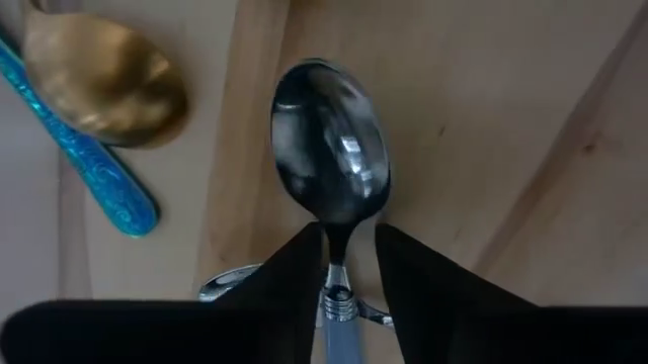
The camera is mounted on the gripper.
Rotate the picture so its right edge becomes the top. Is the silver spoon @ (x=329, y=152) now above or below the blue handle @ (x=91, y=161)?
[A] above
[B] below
[A]

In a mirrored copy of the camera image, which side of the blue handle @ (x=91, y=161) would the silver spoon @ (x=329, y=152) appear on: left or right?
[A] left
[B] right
[A]

